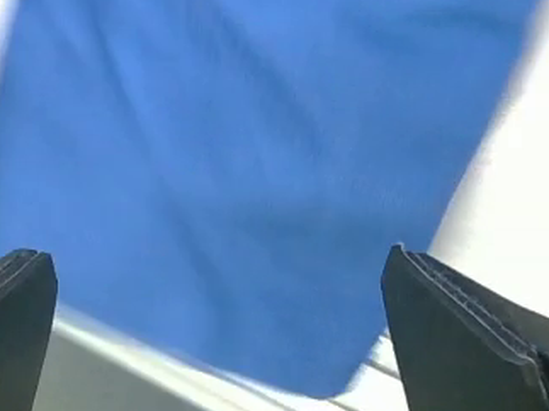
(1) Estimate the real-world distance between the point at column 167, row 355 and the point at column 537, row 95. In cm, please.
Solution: 22.1 centimeters
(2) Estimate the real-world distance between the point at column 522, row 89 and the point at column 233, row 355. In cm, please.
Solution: 18.2 centimeters
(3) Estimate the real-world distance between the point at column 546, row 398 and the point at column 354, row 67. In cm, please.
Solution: 17.7 centimeters
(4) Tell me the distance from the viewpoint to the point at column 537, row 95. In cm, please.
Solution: About 22.1 centimeters from the camera.
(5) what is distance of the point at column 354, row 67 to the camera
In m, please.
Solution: Roughly 0.242 meters.
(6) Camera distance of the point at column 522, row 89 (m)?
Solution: Somewhere near 0.223 meters.
